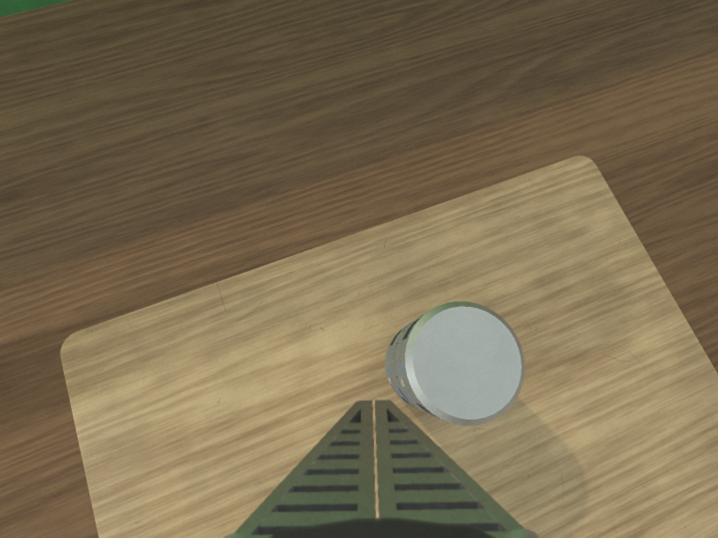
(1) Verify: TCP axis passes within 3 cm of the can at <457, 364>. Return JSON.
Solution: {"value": false}
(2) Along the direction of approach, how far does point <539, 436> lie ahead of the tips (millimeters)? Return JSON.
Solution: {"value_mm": 198}
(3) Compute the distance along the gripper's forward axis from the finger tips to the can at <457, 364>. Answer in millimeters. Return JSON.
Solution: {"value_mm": 114}
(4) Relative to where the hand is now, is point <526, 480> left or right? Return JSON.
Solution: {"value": "right"}
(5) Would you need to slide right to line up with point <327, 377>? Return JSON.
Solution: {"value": false}
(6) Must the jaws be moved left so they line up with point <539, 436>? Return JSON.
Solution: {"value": false}
